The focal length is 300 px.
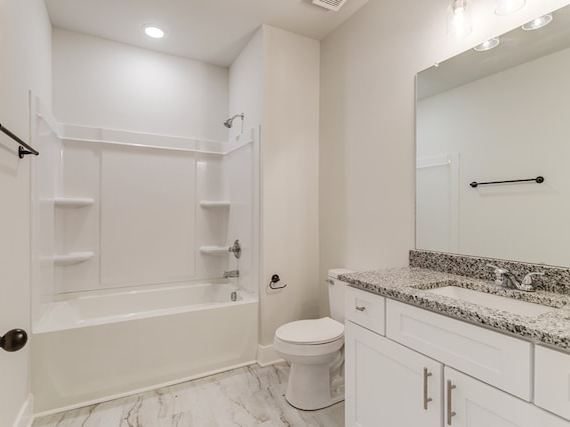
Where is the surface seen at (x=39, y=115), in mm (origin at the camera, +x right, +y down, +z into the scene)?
(-1601, -640, 1929)

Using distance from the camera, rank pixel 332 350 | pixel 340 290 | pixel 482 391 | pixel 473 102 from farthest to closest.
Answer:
pixel 340 290 → pixel 332 350 → pixel 473 102 → pixel 482 391

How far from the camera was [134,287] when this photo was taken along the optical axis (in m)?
2.78

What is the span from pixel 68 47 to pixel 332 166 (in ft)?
8.14

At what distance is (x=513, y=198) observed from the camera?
57.2 inches

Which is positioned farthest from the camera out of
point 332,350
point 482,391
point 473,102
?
point 332,350

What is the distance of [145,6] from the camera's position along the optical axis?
2245mm

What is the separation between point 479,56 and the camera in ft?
5.19

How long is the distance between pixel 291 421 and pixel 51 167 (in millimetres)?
2462

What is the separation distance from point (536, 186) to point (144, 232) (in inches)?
112

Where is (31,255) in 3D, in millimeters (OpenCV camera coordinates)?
(-1536, 254, 1791)

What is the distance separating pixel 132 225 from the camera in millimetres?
2789

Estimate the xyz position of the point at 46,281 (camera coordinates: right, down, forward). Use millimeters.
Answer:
(-1747, 498, 2169)

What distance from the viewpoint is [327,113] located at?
8.74 feet

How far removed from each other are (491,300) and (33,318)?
2504mm

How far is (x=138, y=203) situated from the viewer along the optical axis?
281cm

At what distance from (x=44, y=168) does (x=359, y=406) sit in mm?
2481

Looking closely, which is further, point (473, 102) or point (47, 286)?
point (47, 286)

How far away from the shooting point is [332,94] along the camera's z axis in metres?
2.61

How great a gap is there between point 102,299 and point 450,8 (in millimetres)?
3243

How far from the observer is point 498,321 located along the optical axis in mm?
945

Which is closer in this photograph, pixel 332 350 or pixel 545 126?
pixel 545 126
